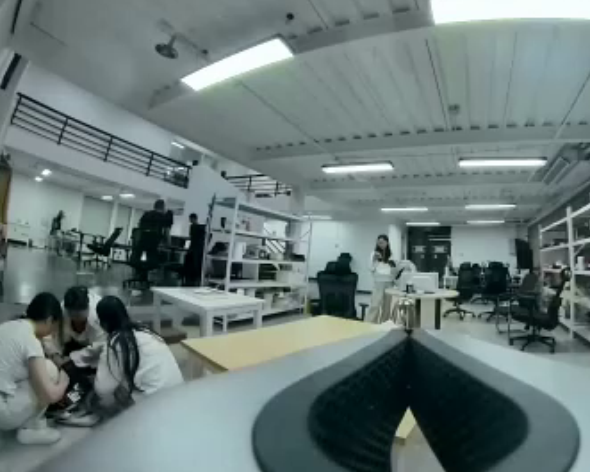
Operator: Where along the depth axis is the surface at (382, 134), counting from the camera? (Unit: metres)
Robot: 3.35 metres
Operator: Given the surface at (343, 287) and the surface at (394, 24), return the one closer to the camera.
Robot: The surface at (394, 24)
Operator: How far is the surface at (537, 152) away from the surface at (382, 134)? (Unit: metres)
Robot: 2.42 metres
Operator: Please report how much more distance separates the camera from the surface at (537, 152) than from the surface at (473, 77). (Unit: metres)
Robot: 0.90 metres
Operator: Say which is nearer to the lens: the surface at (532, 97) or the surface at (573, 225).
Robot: The surface at (532, 97)
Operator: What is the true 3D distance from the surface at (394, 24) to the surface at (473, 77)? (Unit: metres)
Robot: 1.03 metres
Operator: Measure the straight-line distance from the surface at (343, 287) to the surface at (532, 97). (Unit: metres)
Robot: 3.09 metres
